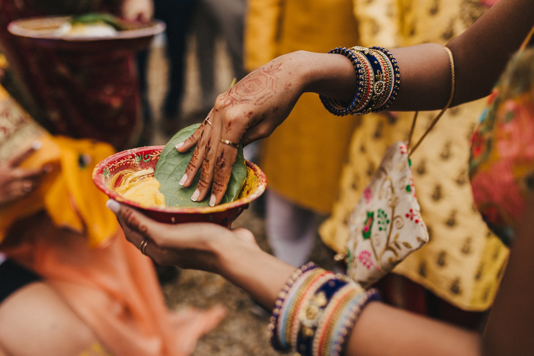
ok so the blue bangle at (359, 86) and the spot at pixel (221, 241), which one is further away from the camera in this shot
The blue bangle at (359, 86)
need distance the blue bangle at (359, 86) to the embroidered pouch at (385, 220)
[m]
Approx. 0.14 m
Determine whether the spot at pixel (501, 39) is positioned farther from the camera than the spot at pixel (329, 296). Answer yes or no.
Yes
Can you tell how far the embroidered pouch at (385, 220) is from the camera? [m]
Approx. 0.50 m
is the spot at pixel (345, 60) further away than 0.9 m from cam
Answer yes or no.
No
